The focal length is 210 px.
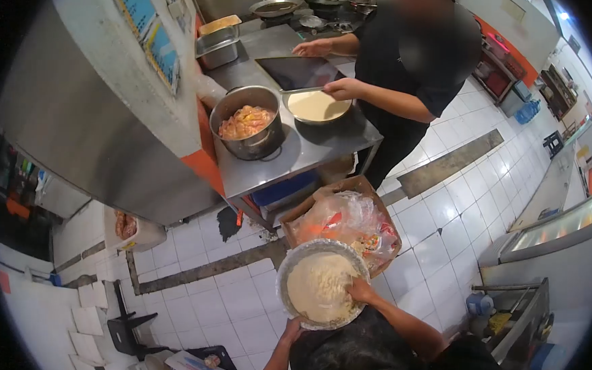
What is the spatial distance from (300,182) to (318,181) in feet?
0.39

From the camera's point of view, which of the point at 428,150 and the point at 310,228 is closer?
the point at 310,228

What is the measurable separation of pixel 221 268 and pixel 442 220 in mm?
1894

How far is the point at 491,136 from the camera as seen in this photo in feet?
5.78

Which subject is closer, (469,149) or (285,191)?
(285,191)

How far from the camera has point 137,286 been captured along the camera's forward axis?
4.783ft

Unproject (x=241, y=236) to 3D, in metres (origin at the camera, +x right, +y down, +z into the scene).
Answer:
(-0.427, 0.404, 1.555)

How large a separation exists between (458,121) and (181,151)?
2.70 metres

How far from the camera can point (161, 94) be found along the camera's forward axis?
1.360 ft

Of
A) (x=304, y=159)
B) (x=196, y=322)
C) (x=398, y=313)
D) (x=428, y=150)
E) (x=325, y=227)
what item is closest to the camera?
(x=398, y=313)

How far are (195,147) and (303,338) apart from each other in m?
0.72

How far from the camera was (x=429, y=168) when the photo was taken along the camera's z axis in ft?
5.44

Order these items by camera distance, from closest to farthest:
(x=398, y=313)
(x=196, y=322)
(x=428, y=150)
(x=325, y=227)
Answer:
(x=398, y=313)
(x=325, y=227)
(x=196, y=322)
(x=428, y=150)

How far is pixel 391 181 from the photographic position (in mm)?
1615

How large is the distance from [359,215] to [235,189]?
514 mm

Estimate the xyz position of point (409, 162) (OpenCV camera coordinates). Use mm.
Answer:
(1007, -199, 1632)

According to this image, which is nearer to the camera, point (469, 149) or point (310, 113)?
point (310, 113)

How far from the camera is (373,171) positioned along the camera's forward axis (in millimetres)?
1055

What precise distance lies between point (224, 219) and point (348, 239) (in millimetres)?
1116

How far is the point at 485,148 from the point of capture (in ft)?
5.53

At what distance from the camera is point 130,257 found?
152.9 centimetres

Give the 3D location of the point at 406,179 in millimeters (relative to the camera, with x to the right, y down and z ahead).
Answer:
(982, -52, 1656)

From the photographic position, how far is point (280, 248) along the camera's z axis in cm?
151.1
